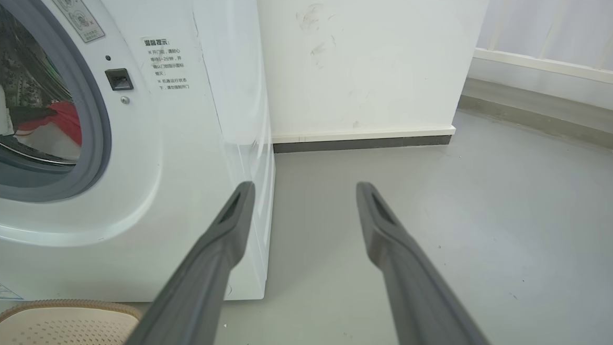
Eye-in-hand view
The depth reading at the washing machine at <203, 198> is 0.35m.
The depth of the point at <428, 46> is 0.81m.
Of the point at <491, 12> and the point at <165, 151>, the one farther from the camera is the point at <491, 12>.
